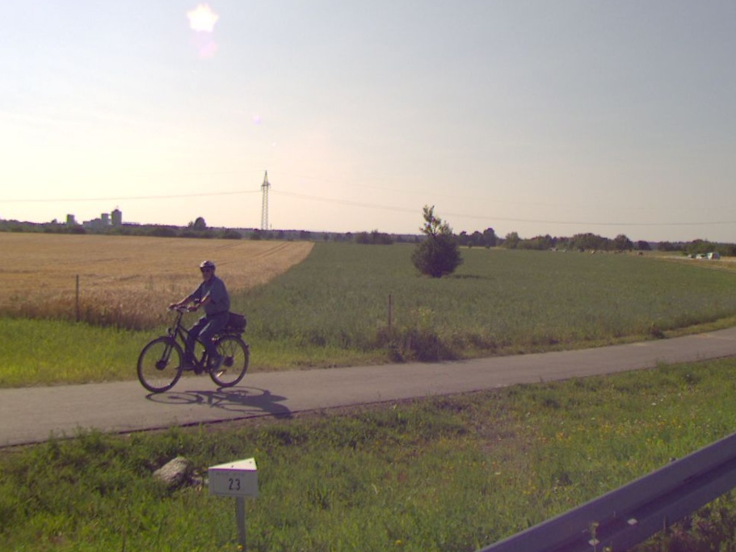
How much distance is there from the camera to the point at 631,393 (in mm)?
13407

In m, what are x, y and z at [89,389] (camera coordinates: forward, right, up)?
(10.39, -3.62, -1.43)

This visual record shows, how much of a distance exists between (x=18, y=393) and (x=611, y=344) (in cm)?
1682

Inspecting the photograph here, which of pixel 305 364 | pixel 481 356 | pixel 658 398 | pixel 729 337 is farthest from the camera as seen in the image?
pixel 729 337

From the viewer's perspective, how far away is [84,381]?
36.7 ft

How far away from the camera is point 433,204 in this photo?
76180 millimetres

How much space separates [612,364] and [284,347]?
22.7 ft

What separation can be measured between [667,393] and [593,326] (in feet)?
38.1

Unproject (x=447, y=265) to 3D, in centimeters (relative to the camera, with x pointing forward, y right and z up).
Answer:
(7566, 747, 97)

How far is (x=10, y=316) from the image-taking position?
2013cm

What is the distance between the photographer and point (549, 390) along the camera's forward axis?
12.1 m

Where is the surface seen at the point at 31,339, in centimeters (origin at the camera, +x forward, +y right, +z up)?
(1540, -650, -118)

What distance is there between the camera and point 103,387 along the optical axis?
10674 mm

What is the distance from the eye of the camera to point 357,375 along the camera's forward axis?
43.3ft

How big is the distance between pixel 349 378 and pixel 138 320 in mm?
8232

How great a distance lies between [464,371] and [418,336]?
2660mm

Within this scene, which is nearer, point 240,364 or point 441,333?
point 240,364

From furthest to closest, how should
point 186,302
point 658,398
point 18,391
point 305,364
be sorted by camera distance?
point 305,364
point 658,398
point 186,302
point 18,391

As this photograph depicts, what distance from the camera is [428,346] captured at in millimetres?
16909

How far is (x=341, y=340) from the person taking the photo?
17.5 meters

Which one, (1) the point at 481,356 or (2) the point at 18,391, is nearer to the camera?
(2) the point at 18,391

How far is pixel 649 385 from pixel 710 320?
22.5m
